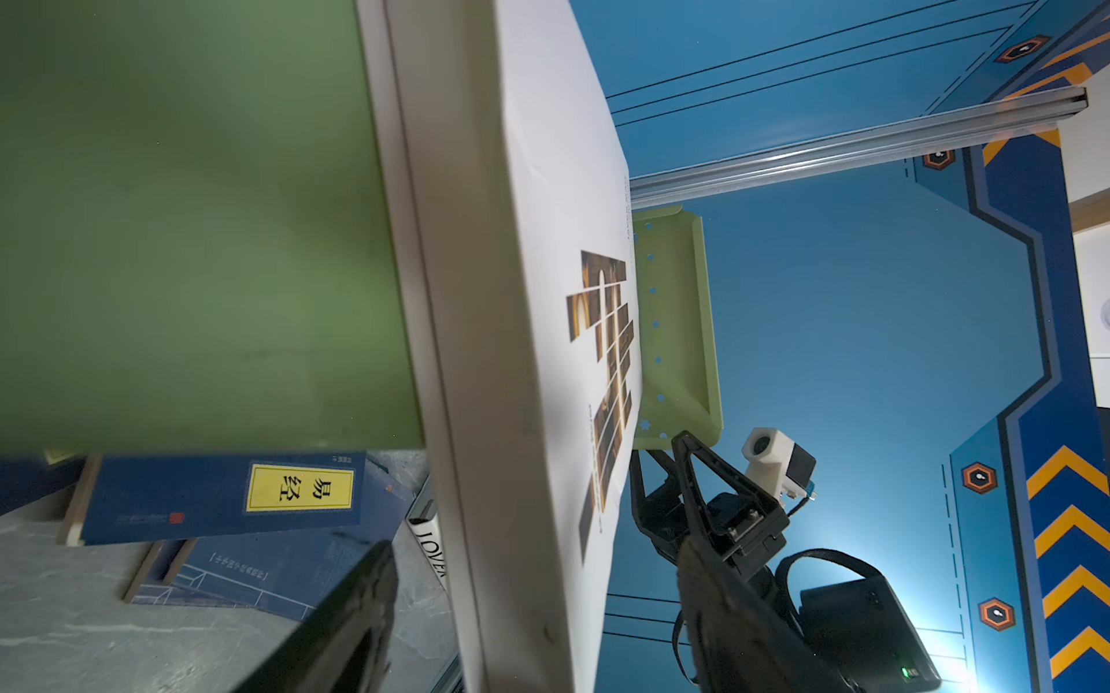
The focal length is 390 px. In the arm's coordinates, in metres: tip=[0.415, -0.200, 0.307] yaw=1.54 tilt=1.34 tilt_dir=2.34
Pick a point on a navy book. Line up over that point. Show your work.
Navy book: pixel (279, 571)
Where the gripper would land: (537, 564)
Offset right in the picture ≈ 0.167 m, after correcting for the viewing angle (in raw pixels, the point is left of the landing spot)
Offset up in the picture ≈ -0.050 m
Picture right, in the arm's axes = (cos(yaw), sin(yaw)) = (cos(1.54), sin(1.54)) = (0.031, 1.000)
Picture up, in the arm's axes = (-sin(yaw), cos(yaw)) = (-1.000, 0.031)
Move = offset right · picture right + offset up · picture up = 0.167 · (0.031, 1.000) + (-0.050) · (-1.000, 0.031) = (0.055, 0.165) m
Goal = tip + move = (0.415, -0.200) + (0.055, 0.165) = (0.470, -0.035) m
Length of the move = √(0.055² + 0.165²) = 0.174 m
Lined up before moving (within 0.02 m)? 0.174 ≥ 0.02, so no
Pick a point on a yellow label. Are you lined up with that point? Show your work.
Yellow label: pixel (282, 487)
Where the gripper would land: (537, 564)
Offset right in the picture ≈ 0.141 m, after correcting for the viewing angle (in raw pixels, the point is left of the landing spot)
Offset up in the picture ≈ 0.011 m
Picture right, in the arm's axes = (cos(yaw), sin(yaw)) = (cos(1.54), sin(1.54)) = (0.031, 1.000)
Picture up, in the arm's axes = (-sin(yaw), cos(yaw)) = (-1.000, 0.031)
Move = offset right · picture right + offset up · picture up = 0.141 · (0.031, 1.000) + 0.011 · (-1.000, 0.031) = (-0.007, 0.141) m
Goal = tip + move = (0.415, -0.200) + (-0.007, 0.141) = (0.408, -0.059) m
Length of the move = √((-0.007)² + 0.141²) = 0.141 m
Lined up (within 0.02 m)? 0.141 ≥ 0.02, so no
